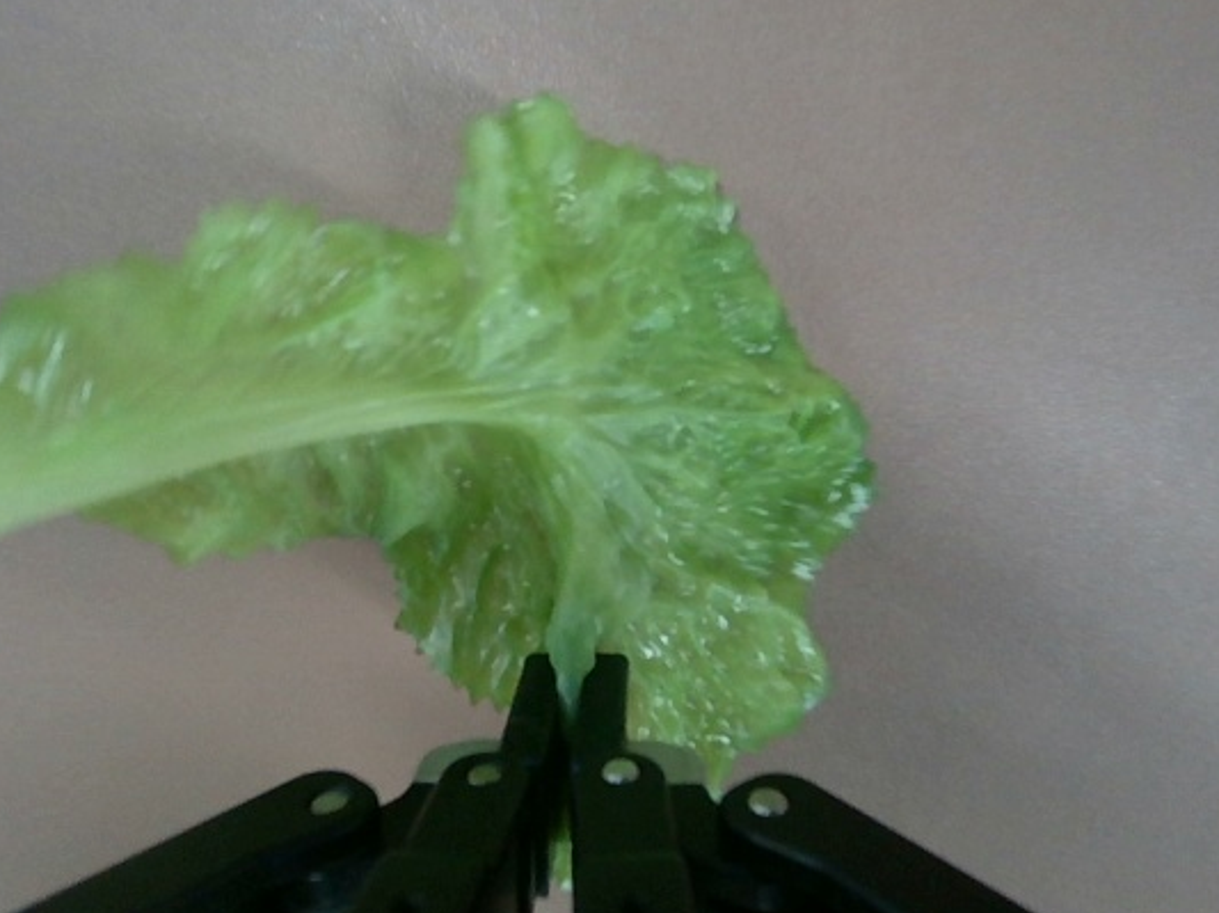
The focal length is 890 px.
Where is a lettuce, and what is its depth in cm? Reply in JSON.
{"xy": [508, 442], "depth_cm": 15.6}
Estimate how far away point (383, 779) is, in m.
0.211
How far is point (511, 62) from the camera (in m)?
0.180
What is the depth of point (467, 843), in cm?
9.8
